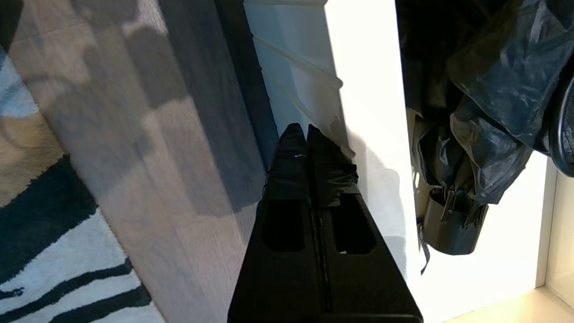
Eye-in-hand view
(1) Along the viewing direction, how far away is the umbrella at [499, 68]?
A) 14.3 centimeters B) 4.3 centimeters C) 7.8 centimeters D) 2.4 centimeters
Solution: A) 14.3 centimeters
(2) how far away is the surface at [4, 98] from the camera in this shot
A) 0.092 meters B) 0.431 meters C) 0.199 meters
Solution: B) 0.431 meters
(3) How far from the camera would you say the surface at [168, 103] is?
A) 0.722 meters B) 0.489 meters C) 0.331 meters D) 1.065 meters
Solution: B) 0.489 meters
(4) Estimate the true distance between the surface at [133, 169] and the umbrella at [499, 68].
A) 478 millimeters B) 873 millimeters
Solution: A) 478 millimeters
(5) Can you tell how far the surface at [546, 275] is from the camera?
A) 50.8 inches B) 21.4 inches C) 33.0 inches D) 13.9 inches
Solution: D) 13.9 inches
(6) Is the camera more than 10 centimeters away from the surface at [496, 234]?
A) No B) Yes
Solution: B) Yes
